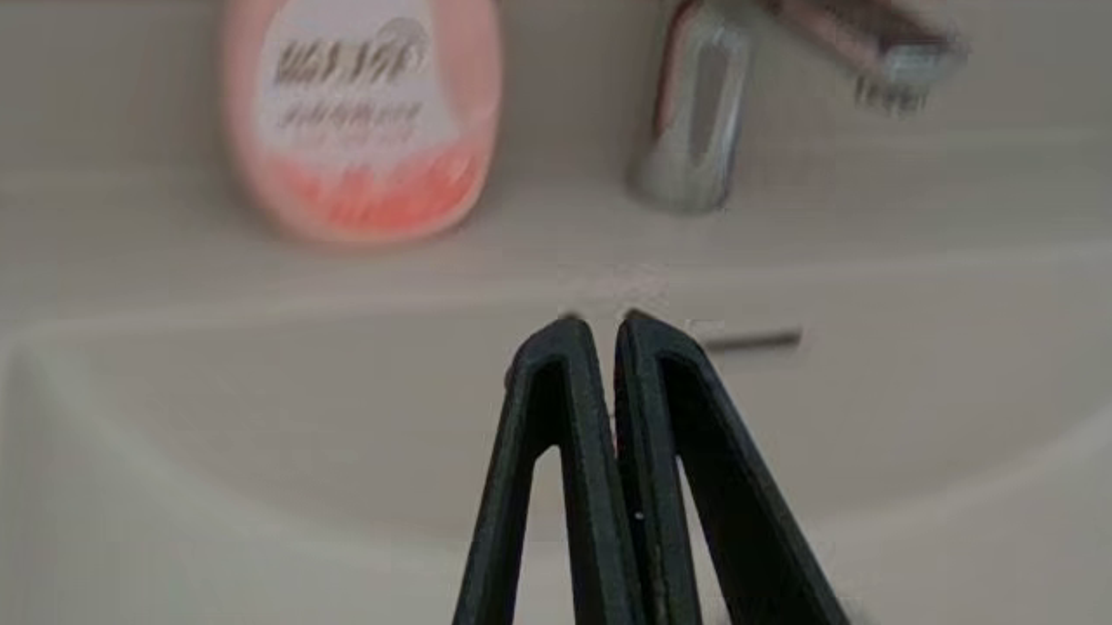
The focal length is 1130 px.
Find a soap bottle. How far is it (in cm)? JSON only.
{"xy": [358, 13], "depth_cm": 41.9}
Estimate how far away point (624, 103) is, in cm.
54.9
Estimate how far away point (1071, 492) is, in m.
0.54
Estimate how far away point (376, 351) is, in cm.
45.7
